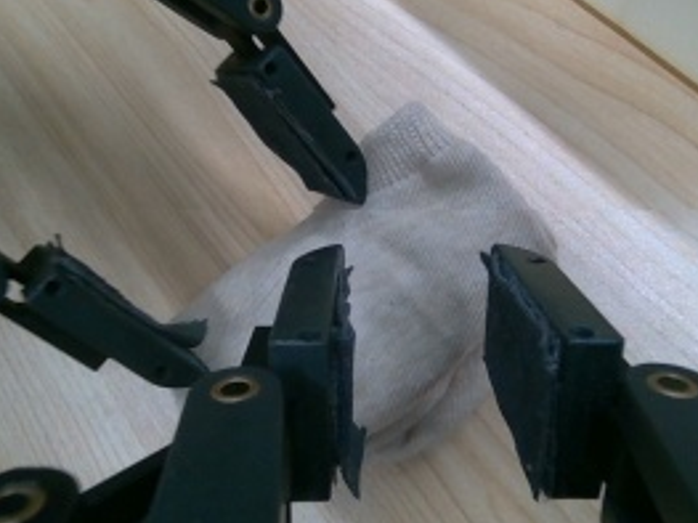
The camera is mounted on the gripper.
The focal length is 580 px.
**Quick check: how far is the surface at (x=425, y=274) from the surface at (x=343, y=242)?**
Best guess: 2.6 centimeters.

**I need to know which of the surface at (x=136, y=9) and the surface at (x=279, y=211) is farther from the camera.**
Probably the surface at (x=136, y=9).

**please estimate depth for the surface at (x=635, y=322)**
Roughly 14.8 centimeters.

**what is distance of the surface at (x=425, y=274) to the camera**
It's 11.6 centimeters away.

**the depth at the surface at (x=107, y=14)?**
Roughly 21.2 centimeters from the viewpoint.

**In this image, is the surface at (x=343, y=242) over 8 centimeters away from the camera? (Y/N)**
Y

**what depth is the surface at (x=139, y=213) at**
Roughly 18.1 centimeters from the viewpoint.

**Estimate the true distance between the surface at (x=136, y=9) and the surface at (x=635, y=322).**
About 19.7 centimeters.

